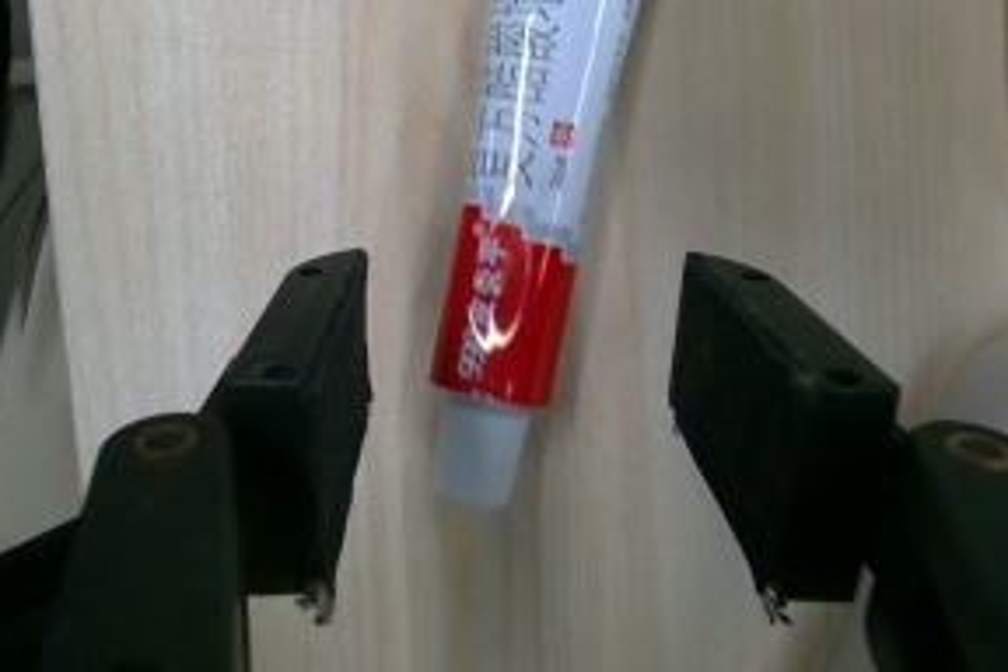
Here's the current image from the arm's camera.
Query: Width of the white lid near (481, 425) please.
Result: 0.5 in
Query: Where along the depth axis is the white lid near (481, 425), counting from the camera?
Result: 4.7 in, roughly.
